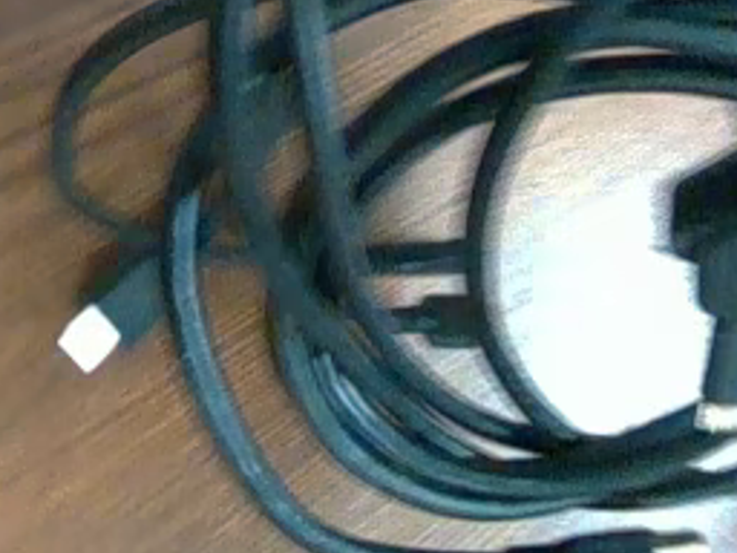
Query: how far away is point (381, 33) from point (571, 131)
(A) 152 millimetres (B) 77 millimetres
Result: (B) 77 millimetres
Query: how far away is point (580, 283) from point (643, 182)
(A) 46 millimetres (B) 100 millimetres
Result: (A) 46 millimetres
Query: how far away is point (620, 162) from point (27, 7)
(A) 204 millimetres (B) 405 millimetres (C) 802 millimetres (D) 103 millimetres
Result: (A) 204 millimetres
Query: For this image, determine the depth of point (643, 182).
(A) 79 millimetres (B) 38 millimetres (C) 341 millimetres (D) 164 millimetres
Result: (C) 341 millimetres
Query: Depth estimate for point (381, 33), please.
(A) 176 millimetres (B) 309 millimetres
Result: (B) 309 millimetres
